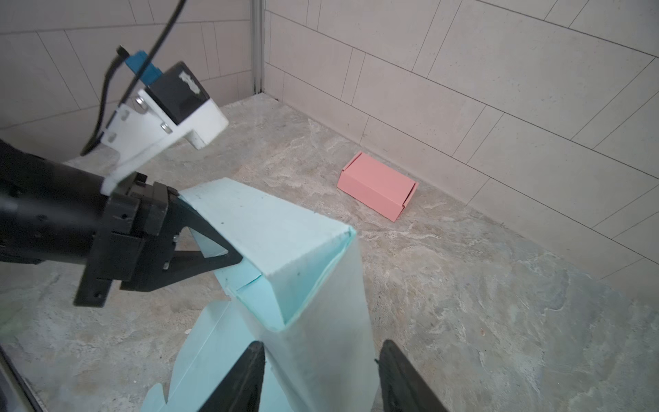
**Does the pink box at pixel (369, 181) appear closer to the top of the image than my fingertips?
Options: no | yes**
yes

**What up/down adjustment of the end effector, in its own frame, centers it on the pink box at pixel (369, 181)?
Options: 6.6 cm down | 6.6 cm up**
6.6 cm down

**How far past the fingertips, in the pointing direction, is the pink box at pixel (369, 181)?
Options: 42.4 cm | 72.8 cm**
42.4 cm

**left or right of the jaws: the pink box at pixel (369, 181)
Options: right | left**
right

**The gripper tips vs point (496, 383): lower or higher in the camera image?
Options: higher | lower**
higher

